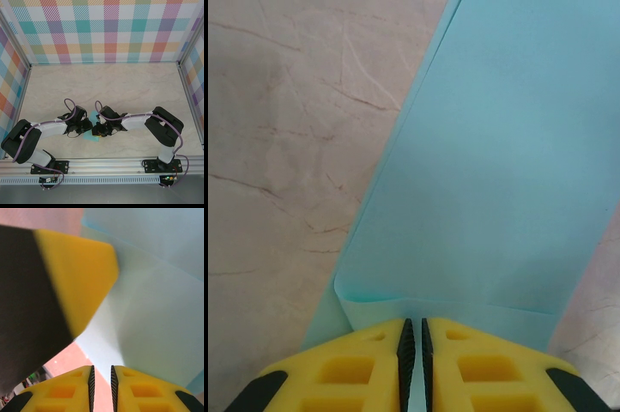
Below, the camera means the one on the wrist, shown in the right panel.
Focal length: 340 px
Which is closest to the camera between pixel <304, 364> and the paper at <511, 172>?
pixel <304, 364>
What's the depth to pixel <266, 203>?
6.5 centimeters
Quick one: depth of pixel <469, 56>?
8.0 centimeters
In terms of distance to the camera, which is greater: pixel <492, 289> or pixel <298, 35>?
pixel <492, 289>
